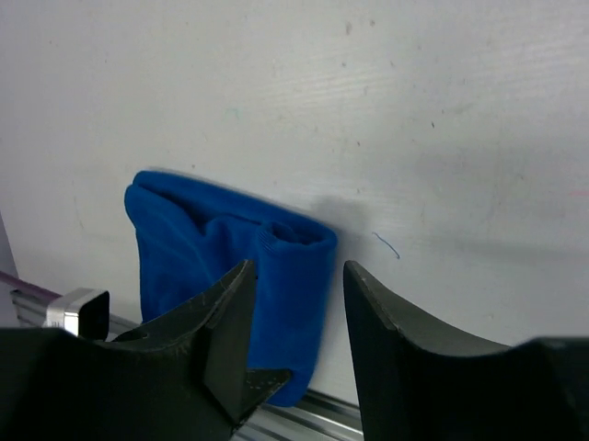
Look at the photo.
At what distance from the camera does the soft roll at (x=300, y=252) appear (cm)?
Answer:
21.8
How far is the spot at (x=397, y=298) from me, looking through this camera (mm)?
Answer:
102
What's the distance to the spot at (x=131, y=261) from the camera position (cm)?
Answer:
40.8
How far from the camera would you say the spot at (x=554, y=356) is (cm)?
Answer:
3.2
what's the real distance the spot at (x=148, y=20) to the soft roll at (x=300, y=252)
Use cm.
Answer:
24.1
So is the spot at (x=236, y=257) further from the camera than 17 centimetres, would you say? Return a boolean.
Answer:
true
